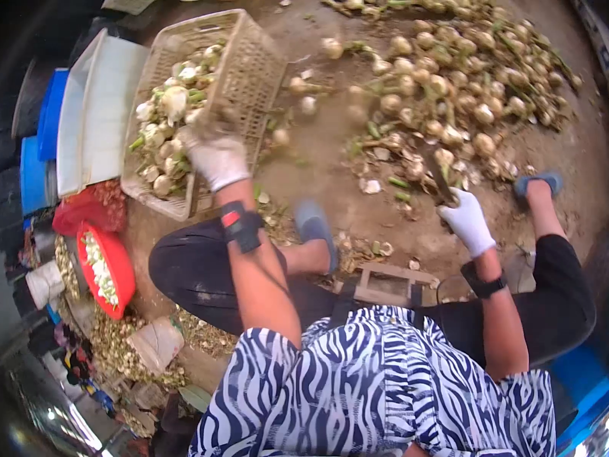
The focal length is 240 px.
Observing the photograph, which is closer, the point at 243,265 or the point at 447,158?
the point at 243,265

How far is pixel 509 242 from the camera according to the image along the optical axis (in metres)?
0.521

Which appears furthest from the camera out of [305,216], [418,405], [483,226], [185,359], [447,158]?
[185,359]

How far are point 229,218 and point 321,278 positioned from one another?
0.491 m

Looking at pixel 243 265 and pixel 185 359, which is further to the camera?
pixel 185 359

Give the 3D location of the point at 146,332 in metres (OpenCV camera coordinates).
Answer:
(-0.817, 0.508, 0.903)

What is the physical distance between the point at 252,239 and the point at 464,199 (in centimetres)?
33.6

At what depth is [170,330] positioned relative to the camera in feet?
3.385

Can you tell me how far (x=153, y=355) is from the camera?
879 mm

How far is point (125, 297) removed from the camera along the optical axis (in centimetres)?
116.0

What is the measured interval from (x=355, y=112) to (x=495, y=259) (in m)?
0.474

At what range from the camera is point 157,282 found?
0.354m

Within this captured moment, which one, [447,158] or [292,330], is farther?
[447,158]

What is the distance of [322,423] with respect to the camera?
145mm

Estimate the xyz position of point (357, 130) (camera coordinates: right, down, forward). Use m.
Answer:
(0.137, -0.260, 0.571)

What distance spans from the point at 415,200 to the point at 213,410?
647 mm

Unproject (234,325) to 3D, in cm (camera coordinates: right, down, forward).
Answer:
(-12.9, 17.3, 38.5)

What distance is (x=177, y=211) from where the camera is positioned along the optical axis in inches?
20.02

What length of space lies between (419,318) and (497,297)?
15.7 cm

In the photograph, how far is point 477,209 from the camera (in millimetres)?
308

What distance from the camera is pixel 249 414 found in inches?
5.94

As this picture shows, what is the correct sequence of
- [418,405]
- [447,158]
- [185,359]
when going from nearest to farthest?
[418,405]
[447,158]
[185,359]

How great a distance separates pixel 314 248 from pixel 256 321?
302mm
